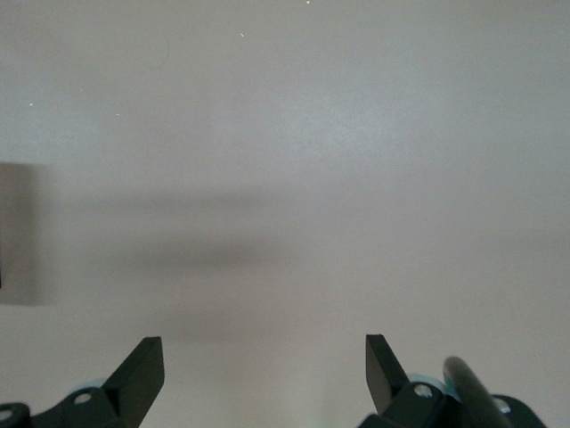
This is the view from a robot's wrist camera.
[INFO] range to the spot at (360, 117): 57.1 cm.
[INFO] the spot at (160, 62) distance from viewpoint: 55.3 cm.
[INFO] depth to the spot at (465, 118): 57.2 cm.
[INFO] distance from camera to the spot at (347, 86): 56.2 cm.
